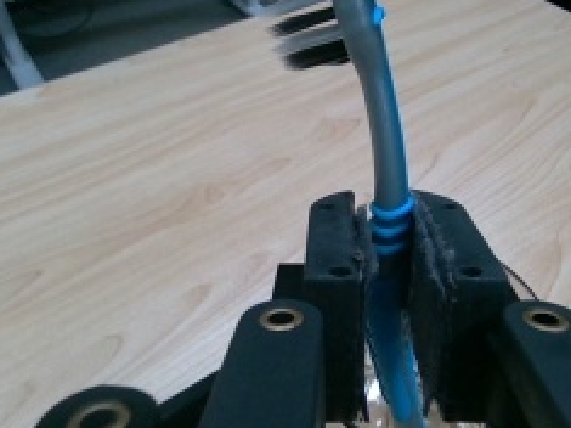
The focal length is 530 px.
Tell me the distance between the point at column 6, row 407 and the toothbrush at column 387, row 144. Give it in m. Number only.
0.23
How much farther from the viewer is the point at column 6, row 407 than the point at column 460, row 263 in m? Number only.
0.17
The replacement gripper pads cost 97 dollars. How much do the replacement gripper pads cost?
97 dollars
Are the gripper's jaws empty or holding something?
Holding something
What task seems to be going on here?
A gripper seems to be picking up or moving a toothbrush above a table.
distance from camera to the point at column 115, row 86 in m? Number only.
0.41
How far away does the toothbrush at column 387, row 144 sit from the point where this was shot in m? Number only.
0.09
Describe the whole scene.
A black gripper holds a blue and grey toothbrush with dark and light bristles. Behind it is a light wood-grain tabletop, with a dark floor area visible past the table's edge at the upper left. Something clear and shiny is partly visible below the jaws.
